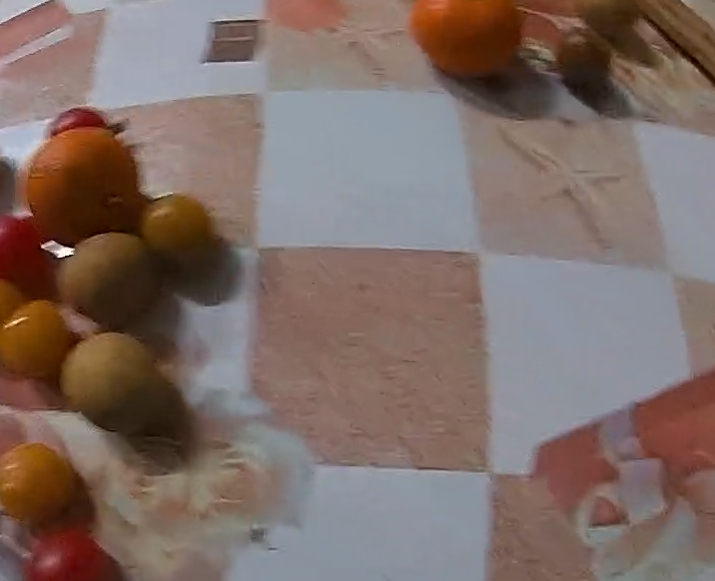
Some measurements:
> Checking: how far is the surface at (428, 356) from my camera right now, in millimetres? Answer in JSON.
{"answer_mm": 168}
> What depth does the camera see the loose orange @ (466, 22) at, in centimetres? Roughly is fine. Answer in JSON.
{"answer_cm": 19}
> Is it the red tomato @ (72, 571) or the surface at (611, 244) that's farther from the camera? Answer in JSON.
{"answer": "surface at (611, 244)"}
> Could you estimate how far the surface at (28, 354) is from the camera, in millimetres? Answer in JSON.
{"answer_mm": 151}
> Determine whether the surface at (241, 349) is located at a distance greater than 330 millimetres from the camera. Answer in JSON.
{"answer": false}
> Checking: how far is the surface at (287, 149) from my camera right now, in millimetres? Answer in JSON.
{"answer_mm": 198}
